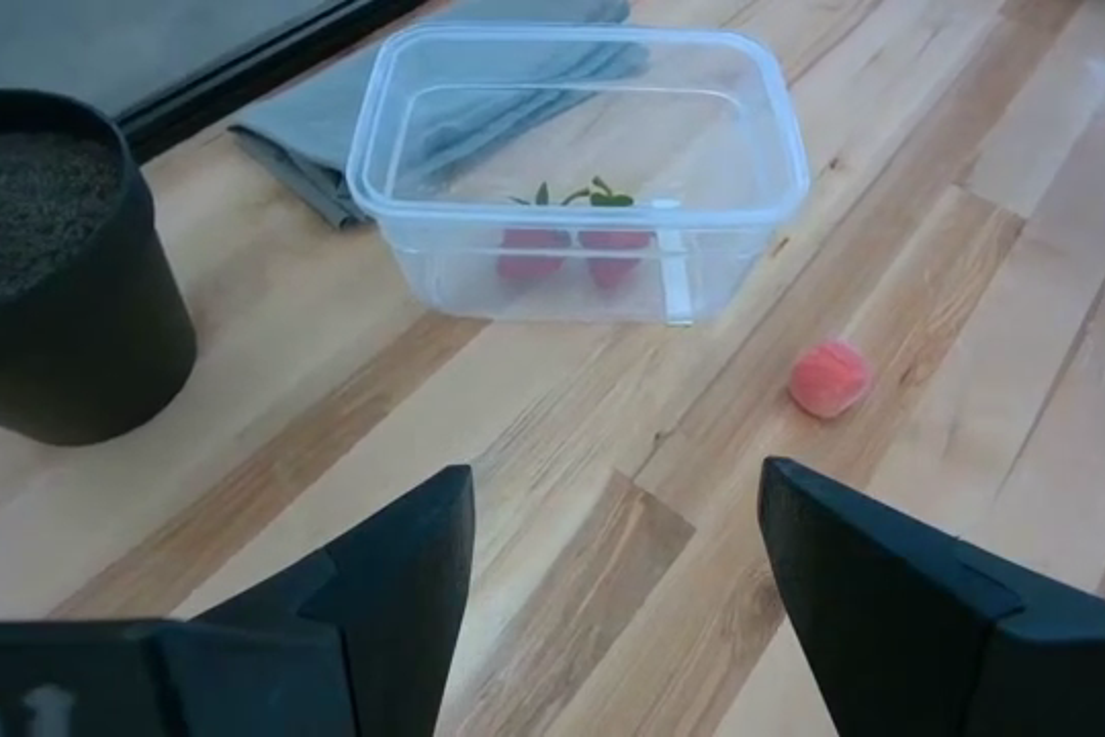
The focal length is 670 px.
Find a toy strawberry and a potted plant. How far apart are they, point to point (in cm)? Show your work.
Toy strawberry: pixel (608, 269), depth ≈ 26.8 cm
Potted plant: pixel (43, 338), depth ≈ 21.6 cm
Difference across the image ≈ 19.3 cm
Depth difference = 26.8 − 21.6 = 5.2 cm
Total distance = √(difference across the image² + depth difference²) = √(19.3² + 5.2²) = 20.0 cm
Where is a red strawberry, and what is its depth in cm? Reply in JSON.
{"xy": [516, 267], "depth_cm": 26.8}
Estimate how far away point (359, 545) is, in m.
0.07
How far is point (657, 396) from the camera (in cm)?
29.5
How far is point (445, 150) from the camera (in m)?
0.36
